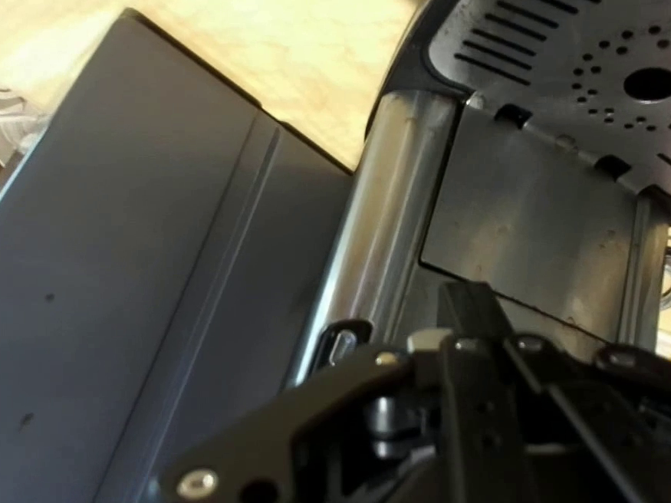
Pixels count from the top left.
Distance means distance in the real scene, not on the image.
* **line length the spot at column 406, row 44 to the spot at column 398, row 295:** 10.0cm
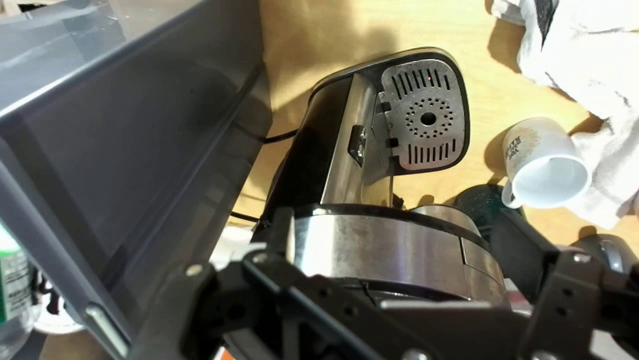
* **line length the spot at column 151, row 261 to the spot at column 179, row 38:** 15.7cm
